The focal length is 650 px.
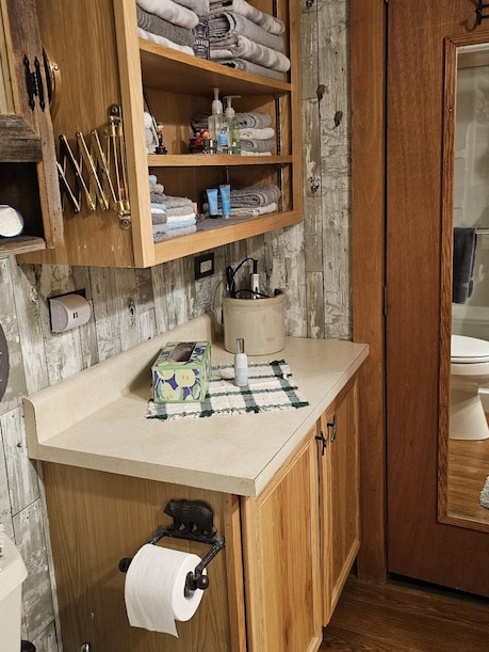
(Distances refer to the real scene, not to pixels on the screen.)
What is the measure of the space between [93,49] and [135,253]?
0.41 metres

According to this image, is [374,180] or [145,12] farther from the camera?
[374,180]

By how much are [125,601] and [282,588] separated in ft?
1.28

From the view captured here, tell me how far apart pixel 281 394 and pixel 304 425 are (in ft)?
0.67

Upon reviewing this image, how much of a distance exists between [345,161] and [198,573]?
4.58 feet

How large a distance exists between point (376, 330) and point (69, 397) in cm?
106

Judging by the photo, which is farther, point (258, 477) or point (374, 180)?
point (374, 180)

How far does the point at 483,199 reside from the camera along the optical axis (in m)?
1.96

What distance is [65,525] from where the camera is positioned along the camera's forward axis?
5.22ft

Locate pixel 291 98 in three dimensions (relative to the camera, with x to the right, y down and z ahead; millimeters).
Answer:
(154, -743, 2102)

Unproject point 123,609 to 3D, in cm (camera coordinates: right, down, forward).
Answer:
(-29, 68, 156)

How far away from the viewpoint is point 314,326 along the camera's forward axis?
2.31 m

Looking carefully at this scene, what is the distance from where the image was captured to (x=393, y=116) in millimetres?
2019

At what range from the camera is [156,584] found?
132 cm

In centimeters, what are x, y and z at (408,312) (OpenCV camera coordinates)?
(54, -5, 212)

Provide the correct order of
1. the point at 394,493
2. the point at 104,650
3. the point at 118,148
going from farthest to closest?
the point at 394,493, the point at 104,650, the point at 118,148

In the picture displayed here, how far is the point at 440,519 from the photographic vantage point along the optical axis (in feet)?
7.23

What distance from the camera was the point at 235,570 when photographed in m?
1.39

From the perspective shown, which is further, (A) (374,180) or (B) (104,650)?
(A) (374,180)

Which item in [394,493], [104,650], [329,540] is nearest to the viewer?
[104,650]

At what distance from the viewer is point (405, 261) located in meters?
2.10

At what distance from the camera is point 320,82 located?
213 cm

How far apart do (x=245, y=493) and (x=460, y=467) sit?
112cm
